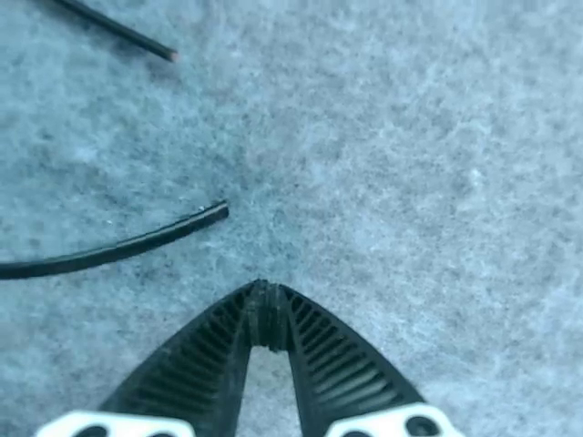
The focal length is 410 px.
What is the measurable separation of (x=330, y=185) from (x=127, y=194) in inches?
2.35

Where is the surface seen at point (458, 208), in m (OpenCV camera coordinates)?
(0.048, -0.003, 0.126)

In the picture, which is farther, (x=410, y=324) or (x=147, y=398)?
(x=410, y=324)

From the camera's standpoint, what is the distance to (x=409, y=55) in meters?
0.120

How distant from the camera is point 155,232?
122 millimetres

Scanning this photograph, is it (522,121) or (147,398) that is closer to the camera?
(147,398)

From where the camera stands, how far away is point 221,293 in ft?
0.410

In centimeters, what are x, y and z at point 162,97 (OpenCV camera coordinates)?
(-4.0, -3.5, 11.8)

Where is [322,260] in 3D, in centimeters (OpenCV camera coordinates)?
(0.7, 1.3, 12.5)

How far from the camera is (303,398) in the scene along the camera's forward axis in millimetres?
86

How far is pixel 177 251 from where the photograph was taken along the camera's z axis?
0.123m

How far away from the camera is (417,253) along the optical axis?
0.127 m

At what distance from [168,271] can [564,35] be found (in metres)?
0.138

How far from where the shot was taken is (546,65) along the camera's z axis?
4.83 inches

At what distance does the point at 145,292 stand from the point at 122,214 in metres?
0.024

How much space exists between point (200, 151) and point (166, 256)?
33 mm

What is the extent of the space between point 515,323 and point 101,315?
12.9 cm

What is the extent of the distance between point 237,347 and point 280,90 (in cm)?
7.2

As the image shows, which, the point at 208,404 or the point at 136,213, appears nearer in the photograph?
the point at 208,404

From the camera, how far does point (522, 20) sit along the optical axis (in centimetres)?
12.1

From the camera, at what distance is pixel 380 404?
8.2 centimetres
